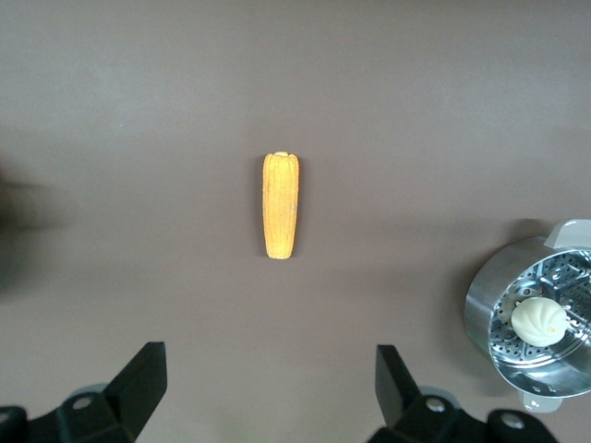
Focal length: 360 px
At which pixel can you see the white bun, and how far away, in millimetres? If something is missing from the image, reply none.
x=540, y=320, 552 mm
